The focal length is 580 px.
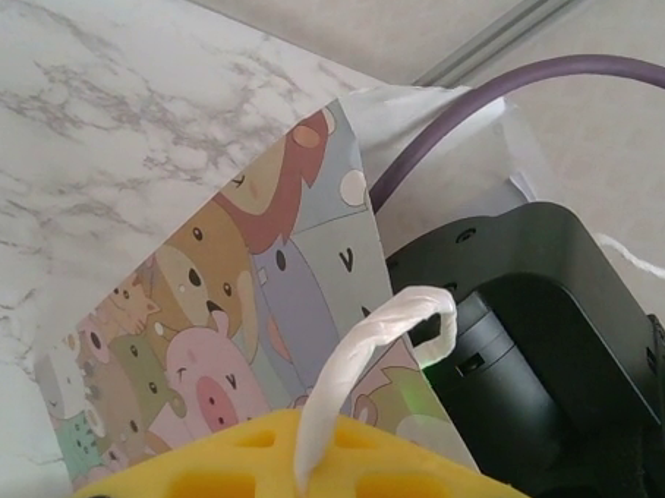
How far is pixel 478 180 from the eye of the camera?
20.7 centimetres

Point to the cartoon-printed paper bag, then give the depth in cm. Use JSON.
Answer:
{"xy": [217, 306], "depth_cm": 18.1}

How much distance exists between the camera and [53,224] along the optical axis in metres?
0.36

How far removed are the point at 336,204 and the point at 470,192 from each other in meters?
0.09

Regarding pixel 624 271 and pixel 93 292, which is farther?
pixel 624 271

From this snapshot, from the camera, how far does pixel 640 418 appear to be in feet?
0.45

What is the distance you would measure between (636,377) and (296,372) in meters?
0.08

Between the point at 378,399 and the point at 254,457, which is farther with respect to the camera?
the point at 378,399

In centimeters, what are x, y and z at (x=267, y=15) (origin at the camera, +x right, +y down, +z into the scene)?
(-7.4, -26.4, 64.9)

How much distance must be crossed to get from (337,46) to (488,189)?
0.58 m

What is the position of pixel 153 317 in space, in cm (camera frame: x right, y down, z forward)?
(-6.8, 2.6, 21.4)

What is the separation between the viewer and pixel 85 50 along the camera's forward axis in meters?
0.44

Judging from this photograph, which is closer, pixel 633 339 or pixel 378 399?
pixel 378 399

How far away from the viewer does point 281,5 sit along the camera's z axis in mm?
642

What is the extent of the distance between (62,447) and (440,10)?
65.3 cm

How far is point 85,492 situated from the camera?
0.06 meters

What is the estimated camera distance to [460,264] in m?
0.15

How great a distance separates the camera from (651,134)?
68.1 centimetres
